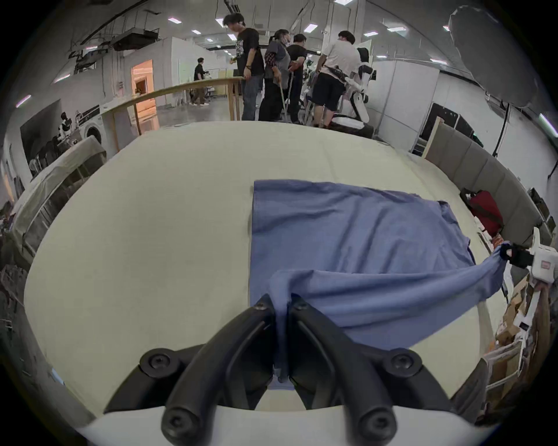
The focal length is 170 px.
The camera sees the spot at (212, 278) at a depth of 0.203 meters.
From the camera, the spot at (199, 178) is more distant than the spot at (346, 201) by 0.061 meters.
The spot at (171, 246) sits 0.230 meters from the camera.
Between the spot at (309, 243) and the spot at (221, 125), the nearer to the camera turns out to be the spot at (309, 243).
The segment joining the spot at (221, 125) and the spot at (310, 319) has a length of 0.899 meters.
